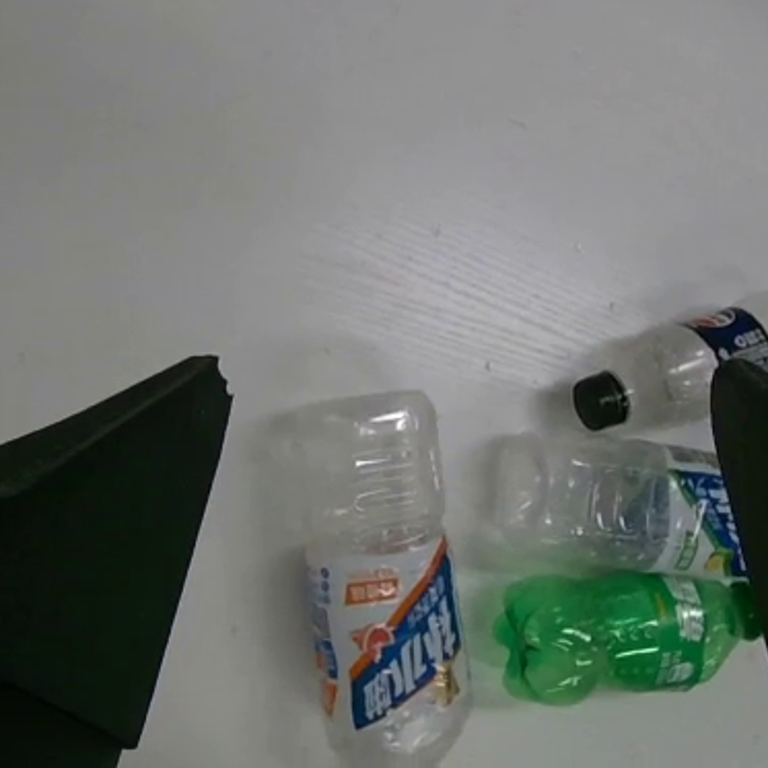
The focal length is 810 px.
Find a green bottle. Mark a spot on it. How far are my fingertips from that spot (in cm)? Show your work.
Where the fingertips would meet: at (466, 373), depth ~ 14.9 cm
Green bottle: at (626, 633), depth ~ 39.5 cm
Forward = object depth - fingertip depth = 39.5 - 14.9 = 24.6 cm
Right of the fingertips ~ 6.9 cm
Down from the fingertips ~ 15.5 cm
Total distance = sqrt(forward**2 + right**2 + down**2) = sqrt(24.6**2 + 6.9**2 + 15.5**2) = 29.9 cm
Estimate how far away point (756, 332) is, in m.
0.46
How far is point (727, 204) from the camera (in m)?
0.54
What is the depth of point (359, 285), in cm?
43.1
